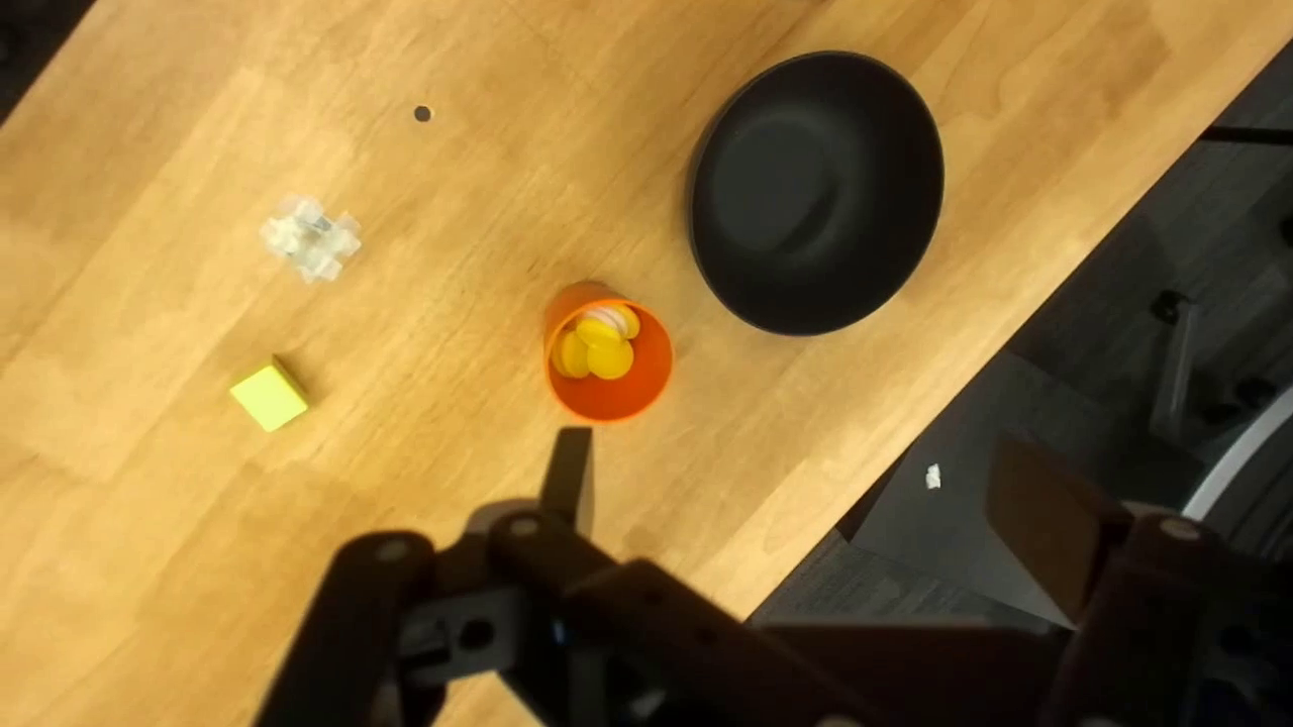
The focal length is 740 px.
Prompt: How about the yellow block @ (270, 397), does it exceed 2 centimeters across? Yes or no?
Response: yes

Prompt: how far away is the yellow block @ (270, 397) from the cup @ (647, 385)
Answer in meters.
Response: 0.225 meters

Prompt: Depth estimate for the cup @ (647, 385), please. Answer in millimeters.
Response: 456 millimeters

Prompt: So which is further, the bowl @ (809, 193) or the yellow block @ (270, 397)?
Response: the bowl

